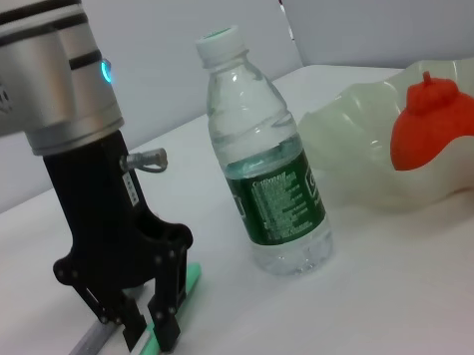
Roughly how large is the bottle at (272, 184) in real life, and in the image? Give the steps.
True size ≈ 17.6 cm
Opposite edges: (216, 33), (305, 271)
Size in the image = sqrt((305 - 216)^2 + (271 - 33)^2) = 254 px
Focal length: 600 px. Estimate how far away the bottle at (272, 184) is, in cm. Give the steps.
Distance from the camera = focal length * true size / size in the image = 600 * 17.6 / 254 = 41.6 cm
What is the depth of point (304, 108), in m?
0.783
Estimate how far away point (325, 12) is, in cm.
89.3
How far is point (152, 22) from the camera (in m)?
0.884
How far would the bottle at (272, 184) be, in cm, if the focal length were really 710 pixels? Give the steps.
Distance from the camera = focal length * true size / size in the image = 710 * 17.6 / 254 = 49.2 cm
